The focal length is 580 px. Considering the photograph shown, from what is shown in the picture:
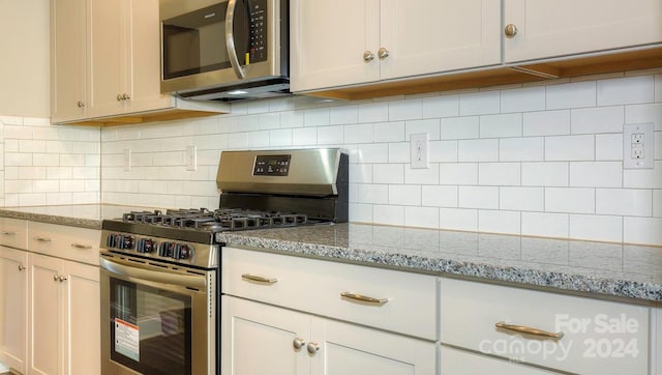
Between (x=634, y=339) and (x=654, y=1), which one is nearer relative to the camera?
(x=634, y=339)

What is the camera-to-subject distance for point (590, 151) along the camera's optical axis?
174 cm

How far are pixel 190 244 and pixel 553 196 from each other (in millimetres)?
1217

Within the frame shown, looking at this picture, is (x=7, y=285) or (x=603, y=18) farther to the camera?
(x=7, y=285)

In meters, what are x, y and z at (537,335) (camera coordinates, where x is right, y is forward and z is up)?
(0.44, 1.22, -0.31)

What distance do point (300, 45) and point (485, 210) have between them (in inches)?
35.0

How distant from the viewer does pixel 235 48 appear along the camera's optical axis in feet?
7.38

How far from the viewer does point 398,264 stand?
57.2 inches

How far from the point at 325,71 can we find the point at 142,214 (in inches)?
39.0

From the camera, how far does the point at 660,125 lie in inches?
63.4

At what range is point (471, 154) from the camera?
2.00 metres

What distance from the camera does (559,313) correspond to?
120 centimetres

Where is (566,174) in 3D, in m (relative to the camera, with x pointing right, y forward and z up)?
(0.73, 1.78, 0.04)

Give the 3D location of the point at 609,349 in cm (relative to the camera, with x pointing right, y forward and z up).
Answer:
(55, 113, -32)

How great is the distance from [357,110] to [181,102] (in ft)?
2.94

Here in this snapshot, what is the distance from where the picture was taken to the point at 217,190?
9.71 ft

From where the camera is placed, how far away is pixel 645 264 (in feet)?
4.25

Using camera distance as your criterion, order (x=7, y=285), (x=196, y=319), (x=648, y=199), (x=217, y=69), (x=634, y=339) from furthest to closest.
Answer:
1. (x=7, y=285)
2. (x=217, y=69)
3. (x=196, y=319)
4. (x=648, y=199)
5. (x=634, y=339)

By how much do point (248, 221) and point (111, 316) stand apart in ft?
2.67

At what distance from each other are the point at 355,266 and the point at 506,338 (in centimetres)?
46

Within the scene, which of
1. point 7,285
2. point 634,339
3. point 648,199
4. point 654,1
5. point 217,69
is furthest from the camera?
point 7,285

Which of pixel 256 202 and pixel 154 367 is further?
pixel 256 202

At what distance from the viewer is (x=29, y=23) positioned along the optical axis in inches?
136
